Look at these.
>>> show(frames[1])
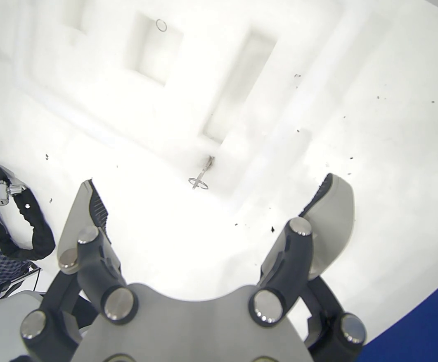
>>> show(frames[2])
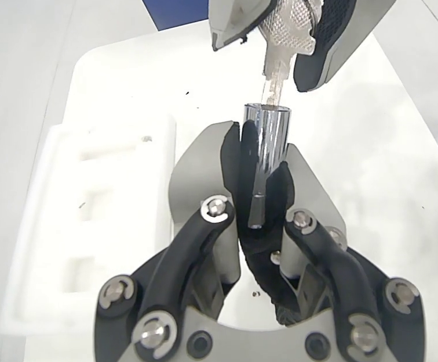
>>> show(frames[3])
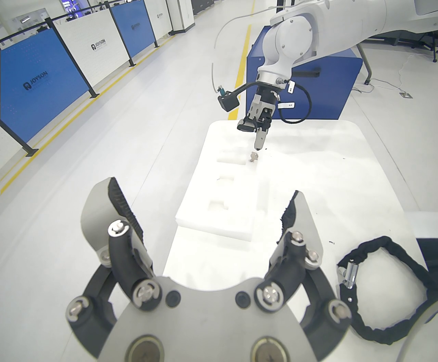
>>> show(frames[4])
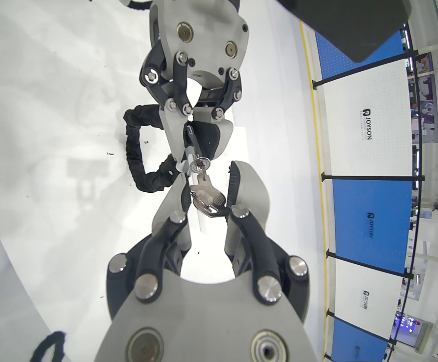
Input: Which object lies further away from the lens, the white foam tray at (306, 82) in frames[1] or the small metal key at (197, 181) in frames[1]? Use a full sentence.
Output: Comparing the small metal key at (197, 181) in frames[1] and the white foam tray at (306, 82) in frames[1], the more distant object is the small metal key.
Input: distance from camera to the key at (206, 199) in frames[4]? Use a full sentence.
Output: The estimated depth of the key at (206, 199) in frames[4] from the camera is 115mm.
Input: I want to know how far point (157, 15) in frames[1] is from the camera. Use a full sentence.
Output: Point (157, 15) in frames[1] sits 152mm from the camera.
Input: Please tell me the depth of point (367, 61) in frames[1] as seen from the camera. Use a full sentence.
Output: Point (367, 61) in frames[1] is at a depth of 160mm.
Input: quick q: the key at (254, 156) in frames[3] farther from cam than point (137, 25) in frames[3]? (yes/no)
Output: No
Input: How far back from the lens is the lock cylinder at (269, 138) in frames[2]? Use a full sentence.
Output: The lock cylinder at (269, 138) in frames[2] appears at a camera distance of 108mm.
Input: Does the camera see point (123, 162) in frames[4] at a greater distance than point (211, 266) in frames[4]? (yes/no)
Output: No
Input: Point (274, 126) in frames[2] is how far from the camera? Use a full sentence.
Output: The range from the camera to point (274, 126) in frames[2] is 108mm.
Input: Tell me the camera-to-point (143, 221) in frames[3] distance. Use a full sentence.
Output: Point (143, 221) in frames[3] appears at a camera distance of 1189mm.
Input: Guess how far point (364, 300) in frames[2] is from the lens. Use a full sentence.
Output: Relative to the camera, point (364, 300) in frames[2] sits at a depth of 65mm.
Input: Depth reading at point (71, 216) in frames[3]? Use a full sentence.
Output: Point (71, 216) in frames[3] has a depth from the camera of 1310mm.
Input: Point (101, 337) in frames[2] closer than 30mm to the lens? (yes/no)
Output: No
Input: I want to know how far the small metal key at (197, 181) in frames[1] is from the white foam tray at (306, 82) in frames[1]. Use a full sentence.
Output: The estimated distance from the white foam tray at (306, 82) in frames[1] to the small metal key at (197, 181) in frames[1] is 126mm.
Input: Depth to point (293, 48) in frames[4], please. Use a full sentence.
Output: The camera sees point (293, 48) in frames[4] at a depth of 2041mm.
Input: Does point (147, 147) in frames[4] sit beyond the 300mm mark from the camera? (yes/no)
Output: Yes
